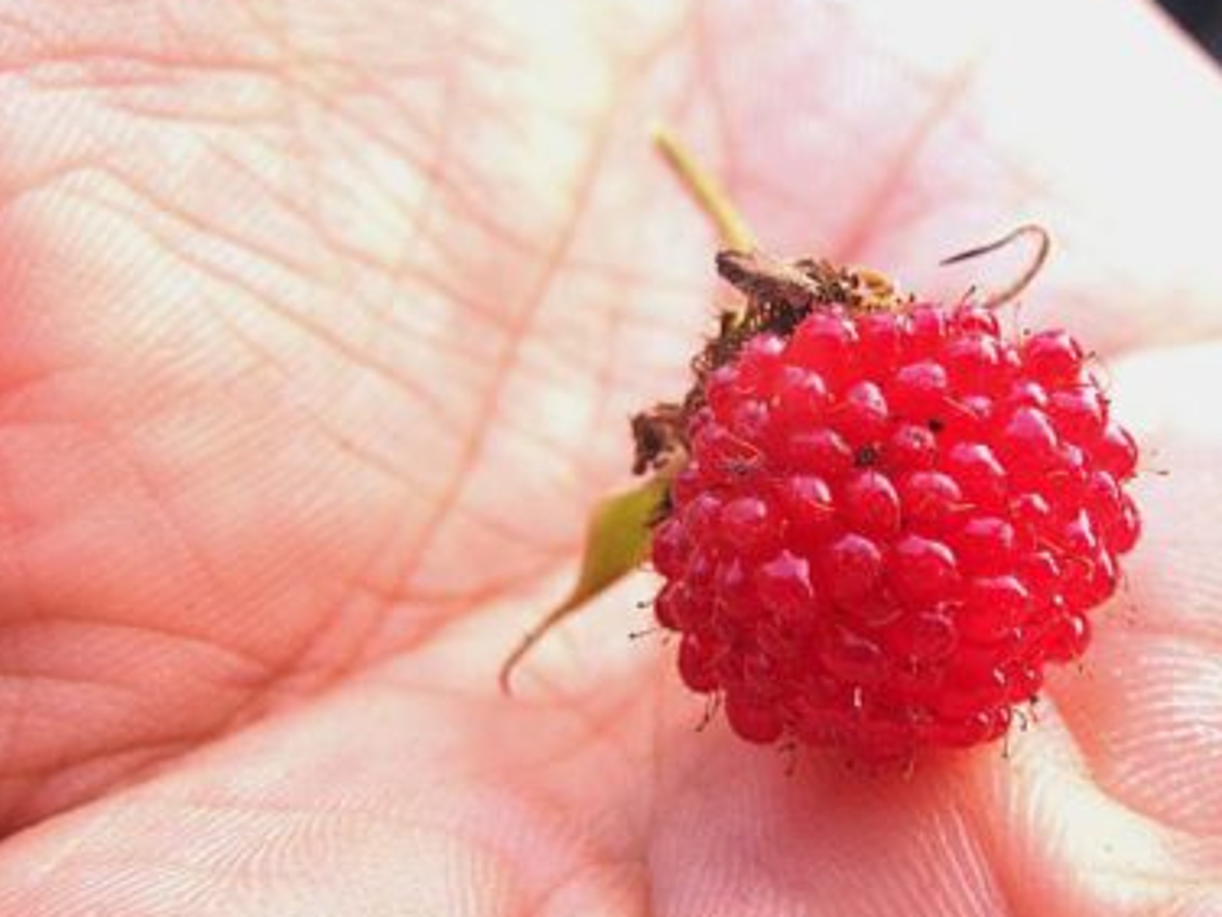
Input: Does the camera see the wild raspberry located at [866, 508] at a greater distance than the berry stem located at [703, 190]?
Output: no
Input: Does the camera see point [430, 583] at a greater distance than point [927, 599]?
Output: yes
Input: Tell me the distance between the berry stem located at [703, 190] and the wild raspberry located at [866, 508]. Reply in plain English.
Output: Just about 1.1 inches.
Input: I'm wondering how far point [547, 668] is from point [1132, 723]. Reply in plain English.
Output: About 1.0 inches, straight-line.
Input: Measure how far point [430, 583] and point [927, 599] are from each other. Reply in plain English.
Output: I get 1.2 inches.
